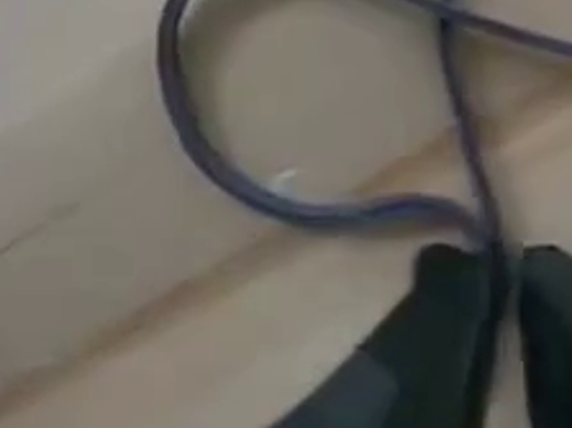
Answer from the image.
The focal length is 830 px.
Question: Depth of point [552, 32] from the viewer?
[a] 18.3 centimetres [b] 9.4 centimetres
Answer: b

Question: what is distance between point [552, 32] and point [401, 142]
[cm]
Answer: 2.3 centimetres

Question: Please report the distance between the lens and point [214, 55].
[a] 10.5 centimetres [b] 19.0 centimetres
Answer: a

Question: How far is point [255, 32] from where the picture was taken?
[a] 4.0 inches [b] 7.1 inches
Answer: a

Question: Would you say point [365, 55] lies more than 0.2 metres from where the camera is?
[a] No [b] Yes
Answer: a

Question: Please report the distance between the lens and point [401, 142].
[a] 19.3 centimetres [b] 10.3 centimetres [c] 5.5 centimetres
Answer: b

